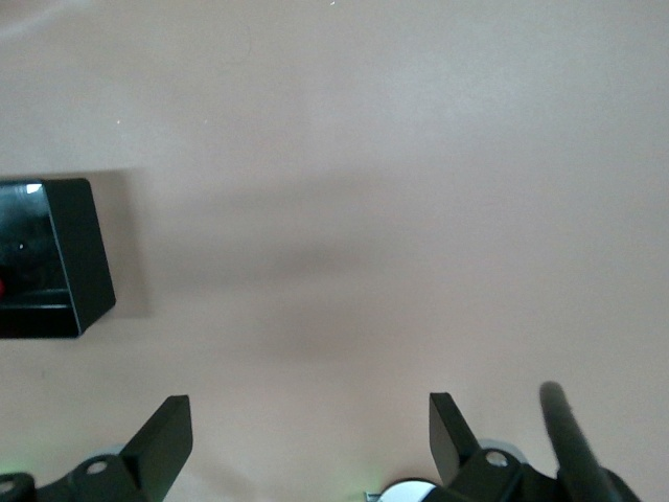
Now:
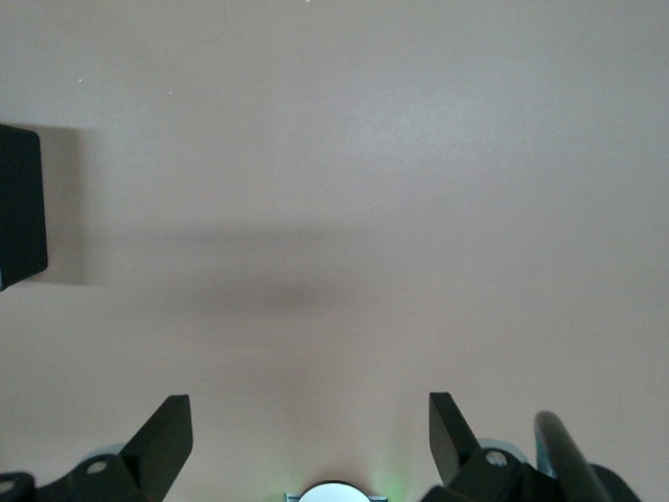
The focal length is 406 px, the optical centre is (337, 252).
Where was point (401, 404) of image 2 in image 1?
[472, 400]
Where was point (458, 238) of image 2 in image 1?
[517, 231]
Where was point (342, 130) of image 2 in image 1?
[382, 134]
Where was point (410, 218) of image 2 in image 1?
[463, 216]
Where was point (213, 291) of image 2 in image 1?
[272, 309]
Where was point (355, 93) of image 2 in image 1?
[392, 94]
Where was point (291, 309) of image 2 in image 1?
[350, 318]
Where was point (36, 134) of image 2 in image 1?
[86, 180]
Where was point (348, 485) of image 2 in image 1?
[427, 482]
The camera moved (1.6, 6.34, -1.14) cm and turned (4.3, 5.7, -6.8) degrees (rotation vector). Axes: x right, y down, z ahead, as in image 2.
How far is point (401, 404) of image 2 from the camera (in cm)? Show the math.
In image 1: (472, 400)
Lens distortion: small
Without the rotation = (472, 400) rotated by (-4.3, -5.7, 6.8) degrees = (412, 444)
Shift in y = 444 − 404 = 40 px
Pixels from centre = 444 − 252 = 192 px
Depth = (focal length × move down − pixels from centre × move ahead) / shift = (406 × 6.34 − 192 × (-1.14)) / 40 = (2574.04 − (-218.88)) / 40 = 2792.92 / 40 = 69.8 cm
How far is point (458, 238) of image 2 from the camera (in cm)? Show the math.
In image 1: (517, 231)
Lens distortion: small
Without the rotation = (517, 231) rotated by (-4.3, -5.7, 6.8) degrees = (470, 280)
Shift in y = 280 − 238 = 42 px
Pixels from centre = 280 − 252 = 28 px
Depth = (focal length × move down − pixels from centre × move ahead) / shift = (406 × 6.34 − 28 × (-1.14)) / 42 = (2574.04 − (-31.92)) / 42 = 2605.96 / 42 = 62.0 cm
